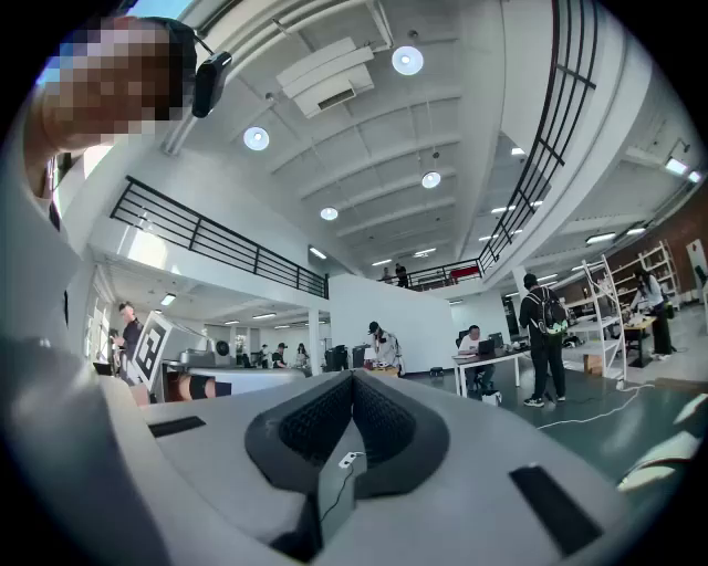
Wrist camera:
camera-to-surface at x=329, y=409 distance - 3.0 inches
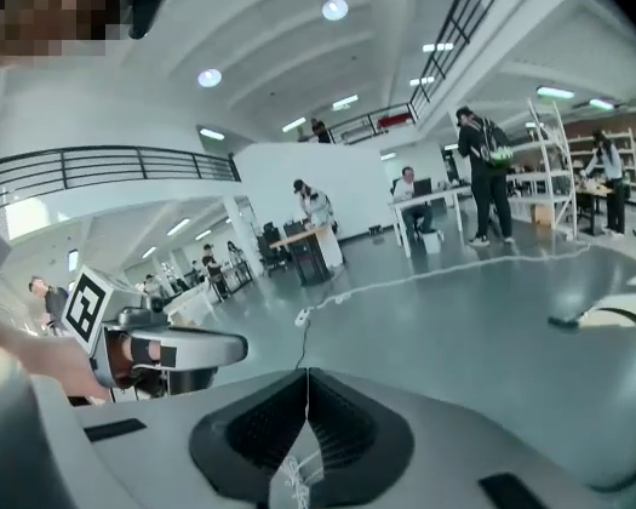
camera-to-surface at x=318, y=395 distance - 3.4 inches
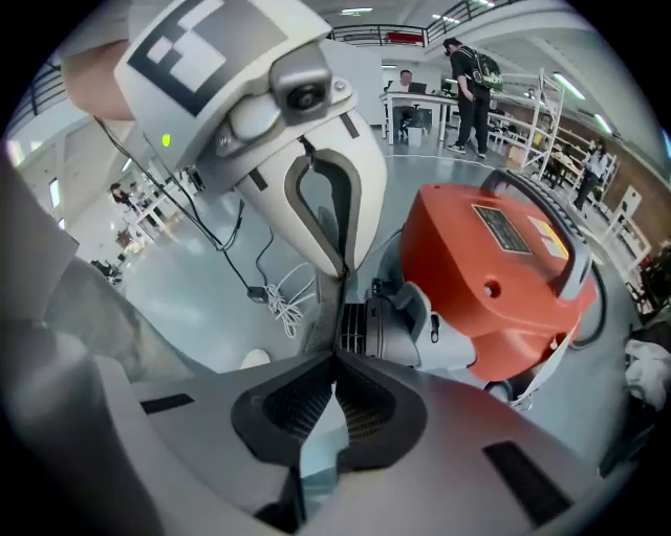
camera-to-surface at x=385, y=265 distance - 9.0 inches
